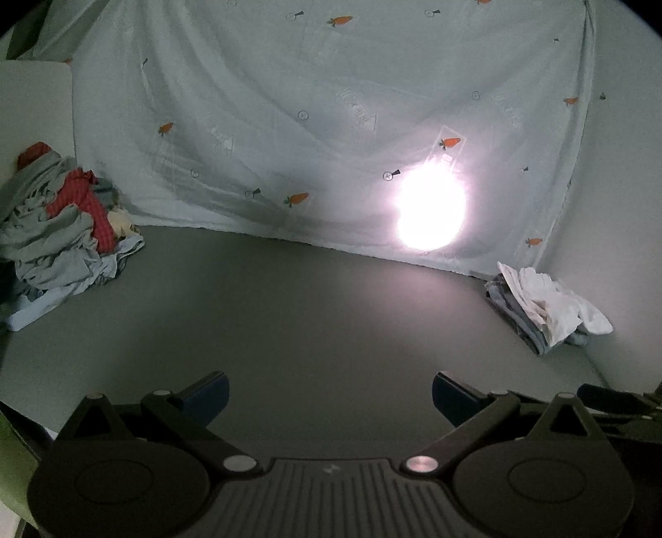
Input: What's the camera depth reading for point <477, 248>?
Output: ~97.2 cm
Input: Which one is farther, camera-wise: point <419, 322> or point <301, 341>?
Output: Point <419, 322>
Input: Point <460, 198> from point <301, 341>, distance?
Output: ~66.0 cm
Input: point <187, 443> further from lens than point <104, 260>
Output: No
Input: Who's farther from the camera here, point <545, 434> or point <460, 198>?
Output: Point <460, 198>
